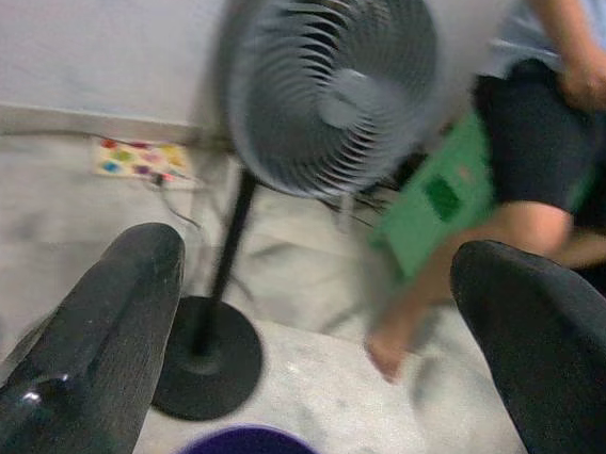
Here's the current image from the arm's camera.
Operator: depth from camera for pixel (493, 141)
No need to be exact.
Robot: About 37in
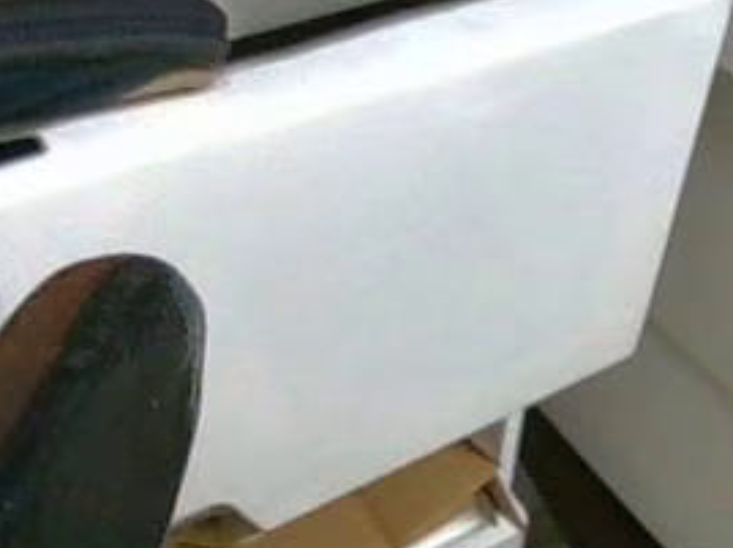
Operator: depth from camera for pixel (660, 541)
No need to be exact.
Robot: About 19in
